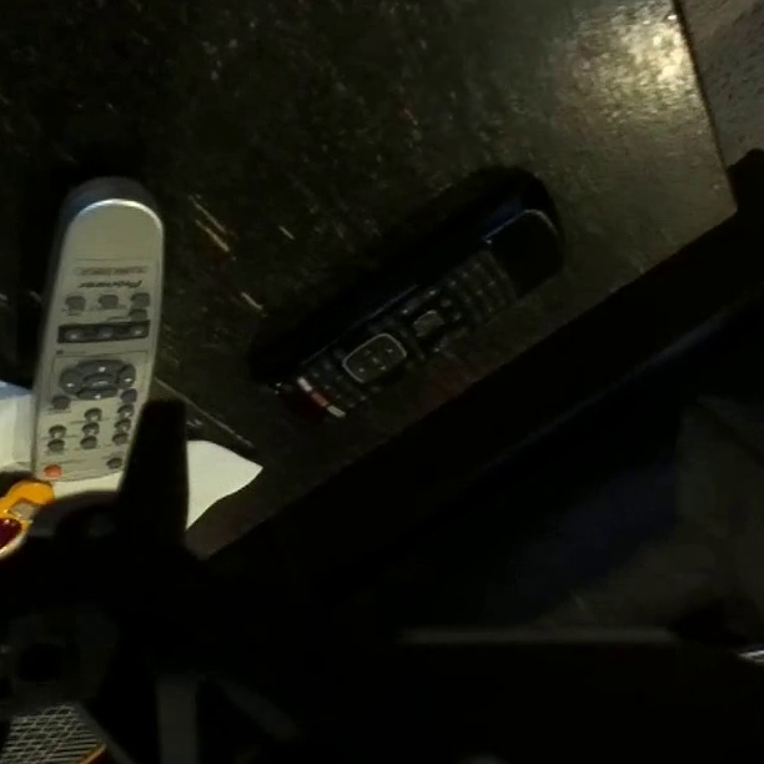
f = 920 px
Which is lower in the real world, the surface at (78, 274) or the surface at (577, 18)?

surface at (577, 18)

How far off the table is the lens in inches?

10.7

